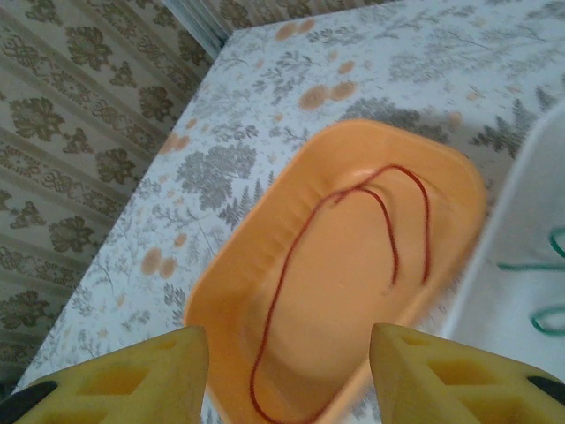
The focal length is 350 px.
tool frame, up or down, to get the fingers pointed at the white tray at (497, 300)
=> down
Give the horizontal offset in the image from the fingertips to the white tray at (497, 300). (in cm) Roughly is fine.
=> 14 centimetres right
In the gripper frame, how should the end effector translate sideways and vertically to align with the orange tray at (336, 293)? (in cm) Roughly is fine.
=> 4 centimetres right, then 12 centimetres down
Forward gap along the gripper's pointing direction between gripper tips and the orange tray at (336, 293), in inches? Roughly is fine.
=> 7 inches
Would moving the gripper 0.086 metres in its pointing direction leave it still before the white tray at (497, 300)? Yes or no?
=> yes
